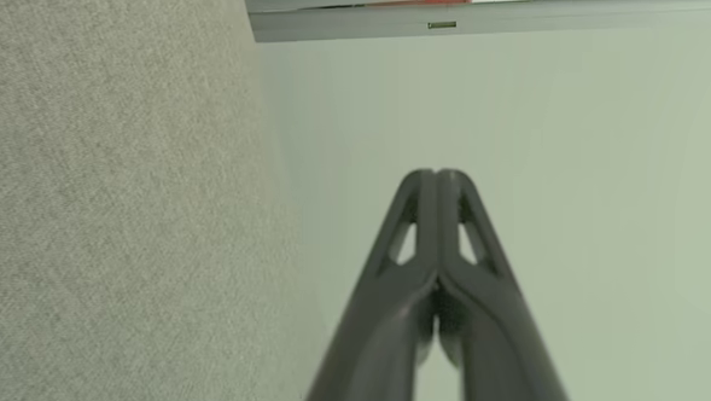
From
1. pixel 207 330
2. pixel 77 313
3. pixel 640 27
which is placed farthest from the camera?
pixel 640 27

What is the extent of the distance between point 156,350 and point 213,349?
55 mm

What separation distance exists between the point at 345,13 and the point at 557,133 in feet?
1.078

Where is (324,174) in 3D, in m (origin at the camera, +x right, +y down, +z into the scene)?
(-0.044, -0.040, 0.892)

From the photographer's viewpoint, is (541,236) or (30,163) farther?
(541,236)

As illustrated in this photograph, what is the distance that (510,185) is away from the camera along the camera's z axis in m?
0.855

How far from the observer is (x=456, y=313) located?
7.5cm

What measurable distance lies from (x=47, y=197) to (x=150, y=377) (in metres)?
0.098

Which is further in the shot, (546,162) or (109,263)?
(546,162)

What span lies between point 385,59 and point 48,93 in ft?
1.928

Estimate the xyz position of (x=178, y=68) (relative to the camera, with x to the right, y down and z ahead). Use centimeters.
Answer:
(-8.6, -6.5, 29.6)

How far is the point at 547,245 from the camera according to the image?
0.914 m

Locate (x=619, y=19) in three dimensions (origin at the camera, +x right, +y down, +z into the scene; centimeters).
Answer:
(32.3, -22.0, 67.9)

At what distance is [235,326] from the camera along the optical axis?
35.4 cm

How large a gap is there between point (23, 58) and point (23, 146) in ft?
0.095

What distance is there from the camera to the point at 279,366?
42.9cm

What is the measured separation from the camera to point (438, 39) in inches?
28.81

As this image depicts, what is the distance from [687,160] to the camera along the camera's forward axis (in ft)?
2.569

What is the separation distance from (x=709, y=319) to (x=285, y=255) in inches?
33.32

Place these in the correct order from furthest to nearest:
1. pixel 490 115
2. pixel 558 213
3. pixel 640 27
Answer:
pixel 558 213, pixel 490 115, pixel 640 27

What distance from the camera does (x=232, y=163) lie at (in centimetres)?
35.8

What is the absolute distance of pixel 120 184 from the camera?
0.250 metres

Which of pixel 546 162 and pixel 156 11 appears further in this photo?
pixel 546 162
